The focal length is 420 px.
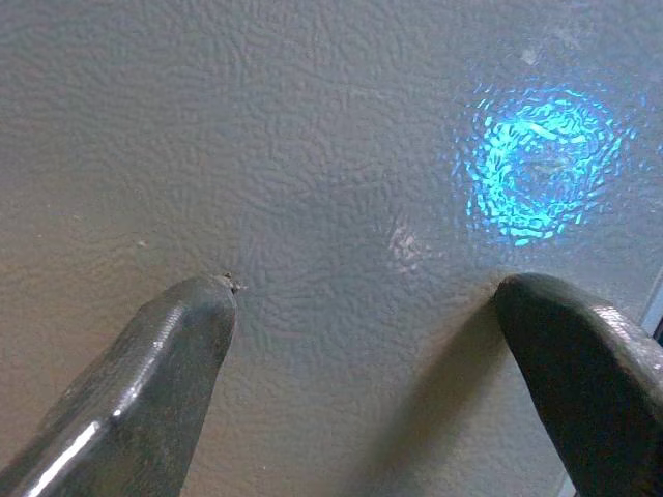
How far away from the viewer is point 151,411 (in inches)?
2.45

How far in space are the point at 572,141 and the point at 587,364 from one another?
0.055 meters

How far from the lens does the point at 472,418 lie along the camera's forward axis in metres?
0.104

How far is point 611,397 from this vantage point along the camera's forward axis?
0.213 feet

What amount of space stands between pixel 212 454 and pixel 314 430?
0.026 meters

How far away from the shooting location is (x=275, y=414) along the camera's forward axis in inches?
4.17

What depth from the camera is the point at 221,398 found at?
0.104 m

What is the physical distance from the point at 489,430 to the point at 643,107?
86 millimetres

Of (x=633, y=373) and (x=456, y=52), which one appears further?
(x=456, y=52)

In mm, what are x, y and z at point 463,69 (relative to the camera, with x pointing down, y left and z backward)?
(-42, -30, -97)

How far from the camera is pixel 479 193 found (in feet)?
0.331

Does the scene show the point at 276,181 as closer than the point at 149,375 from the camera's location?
No

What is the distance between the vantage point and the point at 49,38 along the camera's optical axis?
10.2cm

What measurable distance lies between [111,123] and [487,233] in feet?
0.317

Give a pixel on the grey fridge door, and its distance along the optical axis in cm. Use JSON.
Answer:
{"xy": [312, 136], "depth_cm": 9.9}

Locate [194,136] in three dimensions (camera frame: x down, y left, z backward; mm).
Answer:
(-27, 33, -99)

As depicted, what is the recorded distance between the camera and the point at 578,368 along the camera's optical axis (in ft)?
0.235

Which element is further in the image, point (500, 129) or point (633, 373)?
point (500, 129)
